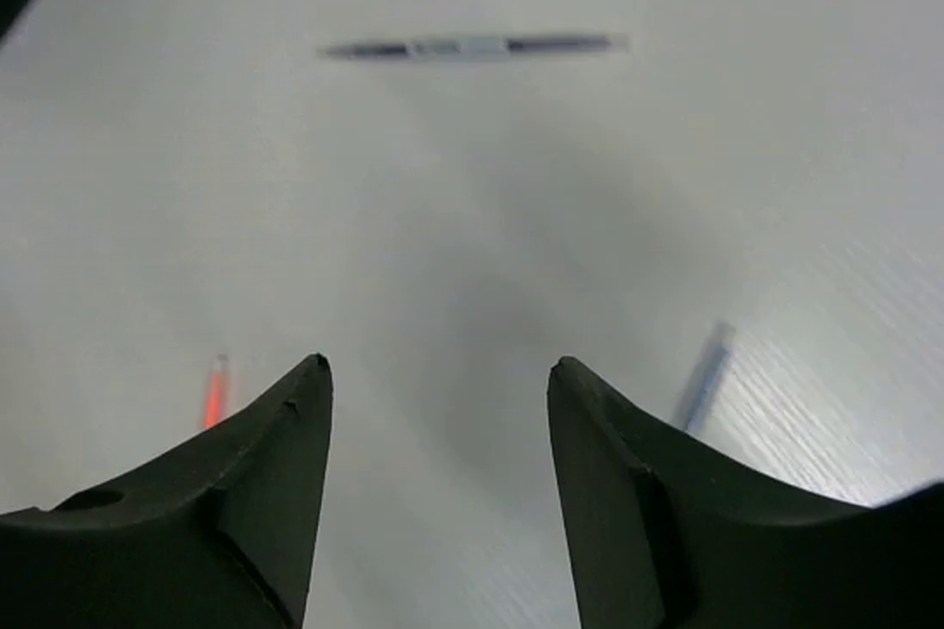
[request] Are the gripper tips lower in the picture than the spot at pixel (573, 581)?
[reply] No.
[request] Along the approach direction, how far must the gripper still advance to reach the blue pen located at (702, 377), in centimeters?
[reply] Moving straight along its axis, the tool tip reaches the level of the blue pen located at (702, 377) after 6.6 cm.
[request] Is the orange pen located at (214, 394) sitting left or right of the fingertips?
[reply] The side of the gripper that the orange pen located at (214, 394) is on is the left.
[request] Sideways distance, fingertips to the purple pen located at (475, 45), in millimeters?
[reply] The side-to-side move that centers the gripper on the purple pen located at (475, 45) is 15 mm to the right.
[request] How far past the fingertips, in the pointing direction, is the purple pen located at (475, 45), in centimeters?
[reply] Measured along the approach axis, the fingertips are short of the purple pen located at (475, 45) by 20.7 cm.
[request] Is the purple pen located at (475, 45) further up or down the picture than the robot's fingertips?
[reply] In the picture, the purple pen located at (475, 45) appears further up.
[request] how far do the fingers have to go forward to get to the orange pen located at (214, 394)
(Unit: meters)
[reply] To be level with the orange pen located at (214, 394), the gripper must still advance 0.101 m.
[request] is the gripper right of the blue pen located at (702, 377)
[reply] No.
